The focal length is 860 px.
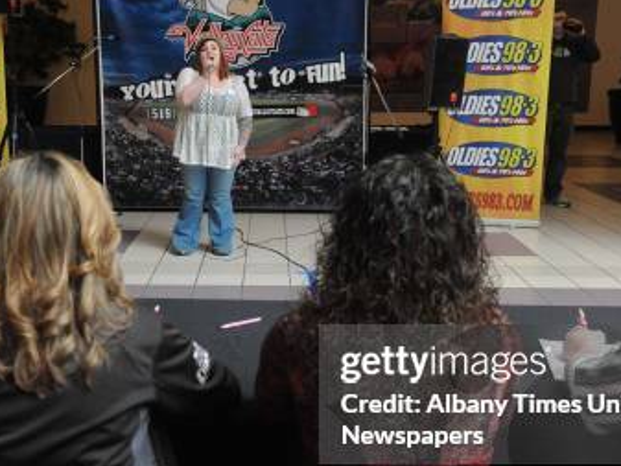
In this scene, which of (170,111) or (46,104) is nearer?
(170,111)

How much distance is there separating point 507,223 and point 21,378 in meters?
5.70

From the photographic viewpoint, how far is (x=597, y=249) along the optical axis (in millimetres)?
5974

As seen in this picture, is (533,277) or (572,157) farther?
(572,157)

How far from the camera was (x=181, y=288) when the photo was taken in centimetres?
477

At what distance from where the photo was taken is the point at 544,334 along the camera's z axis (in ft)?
7.06

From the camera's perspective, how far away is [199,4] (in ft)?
21.2

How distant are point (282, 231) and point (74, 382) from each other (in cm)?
505

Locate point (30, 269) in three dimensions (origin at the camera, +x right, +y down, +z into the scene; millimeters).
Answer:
(-459, 60, 1365)

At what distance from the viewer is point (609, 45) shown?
13.1m

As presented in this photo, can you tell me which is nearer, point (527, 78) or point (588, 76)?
point (527, 78)

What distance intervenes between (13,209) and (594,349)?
1174 millimetres

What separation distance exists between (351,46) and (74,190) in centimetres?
537

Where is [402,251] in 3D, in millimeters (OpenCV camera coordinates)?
(142, 29, 1359)

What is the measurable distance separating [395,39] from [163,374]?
464 inches

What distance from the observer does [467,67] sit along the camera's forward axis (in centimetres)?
640

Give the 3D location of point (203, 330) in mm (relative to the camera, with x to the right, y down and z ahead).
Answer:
(-274, 251, 2175)

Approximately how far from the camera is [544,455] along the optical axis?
67.5 inches

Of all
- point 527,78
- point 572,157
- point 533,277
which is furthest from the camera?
point 572,157

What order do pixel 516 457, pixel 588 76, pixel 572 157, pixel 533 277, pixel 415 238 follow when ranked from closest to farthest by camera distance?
pixel 415 238 → pixel 516 457 → pixel 533 277 → pixel 572 157 → pixel 588 76

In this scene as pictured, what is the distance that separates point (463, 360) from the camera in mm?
1379

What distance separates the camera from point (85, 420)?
1.34 metres

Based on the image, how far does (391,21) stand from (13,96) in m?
7.39
